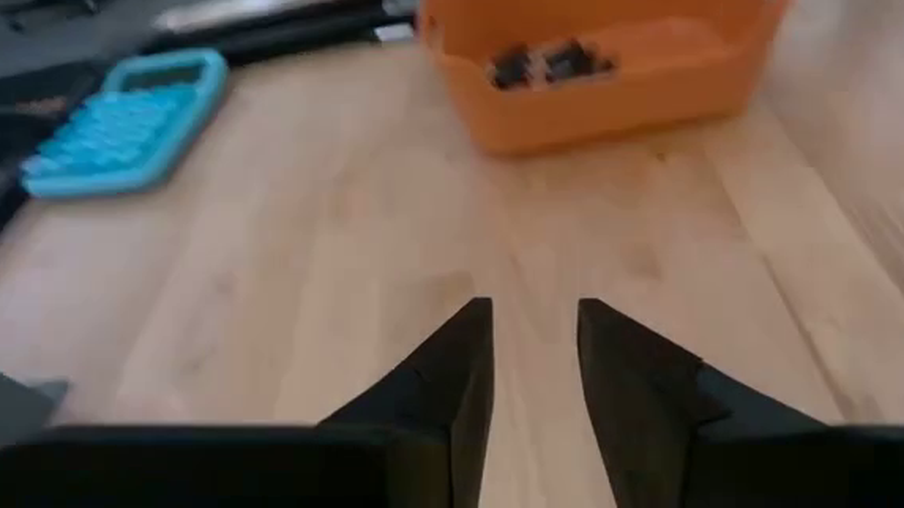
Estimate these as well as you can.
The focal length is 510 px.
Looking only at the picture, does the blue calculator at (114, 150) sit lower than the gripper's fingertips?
no

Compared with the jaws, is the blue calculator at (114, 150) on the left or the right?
left

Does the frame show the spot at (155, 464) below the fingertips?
yes

